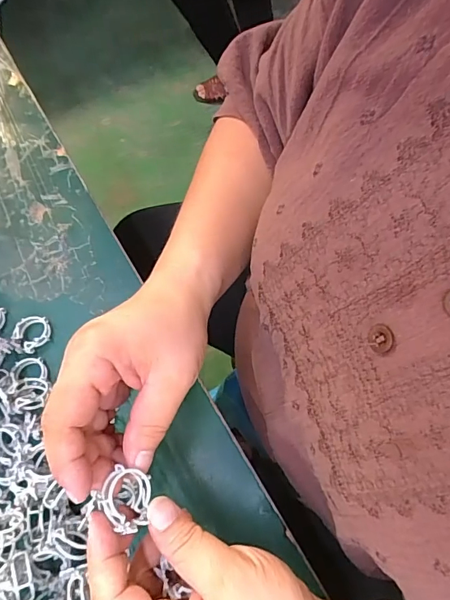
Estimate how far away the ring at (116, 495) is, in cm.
21.0
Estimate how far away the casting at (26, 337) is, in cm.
32.8
